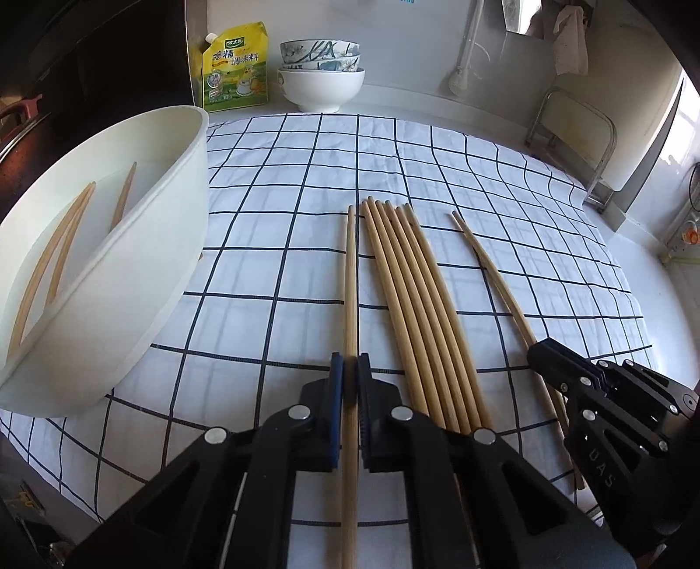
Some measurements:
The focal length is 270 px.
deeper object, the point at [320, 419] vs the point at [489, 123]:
the point at [489, 123]
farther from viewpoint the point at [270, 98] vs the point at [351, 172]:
the point at [270, 98]
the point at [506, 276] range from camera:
0.182 meters
